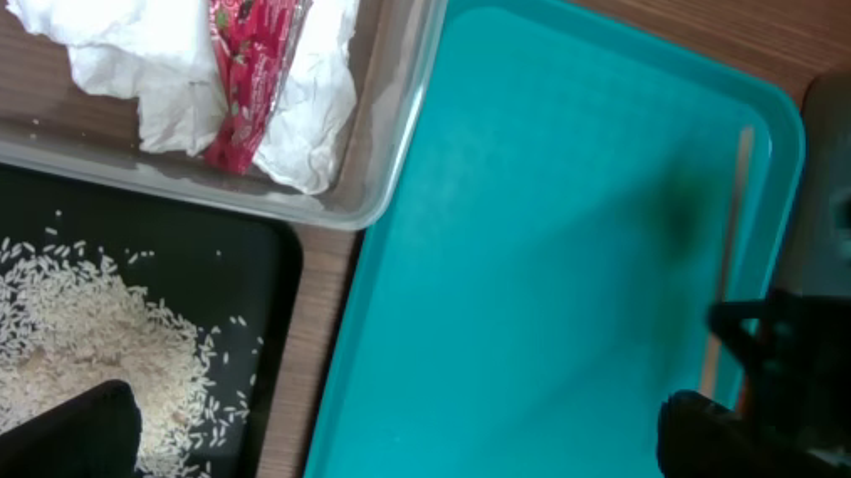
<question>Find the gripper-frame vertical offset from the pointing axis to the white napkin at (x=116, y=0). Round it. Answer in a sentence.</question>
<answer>From the hand camera's perspective, the white napkin at (x=116, y=0) is offset from the gripper centerline by 5 cm up.</answer>
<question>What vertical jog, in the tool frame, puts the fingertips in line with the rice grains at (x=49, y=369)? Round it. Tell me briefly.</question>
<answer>You'd move 14 cm down.</answer>
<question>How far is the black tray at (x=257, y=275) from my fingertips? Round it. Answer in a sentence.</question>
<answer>The black tray at (x=257, y=275) lies roughly 25 cm from the fingertips.</answer>
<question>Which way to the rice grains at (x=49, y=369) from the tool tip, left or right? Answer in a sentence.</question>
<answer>With the gripper as reference, the rice grains at (x=49, y=369) sit to the left.</answer>
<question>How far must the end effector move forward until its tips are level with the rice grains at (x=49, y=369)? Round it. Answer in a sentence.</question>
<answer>For the fingertips to be even with the rice grains at (x=49, y=369), the arm must advance 16 cm.</answer>
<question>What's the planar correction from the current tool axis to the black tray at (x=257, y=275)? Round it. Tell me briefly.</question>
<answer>Shift 9 cm left and 10 cm down.</answer>
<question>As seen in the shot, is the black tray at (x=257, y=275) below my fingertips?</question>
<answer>No.</answer>
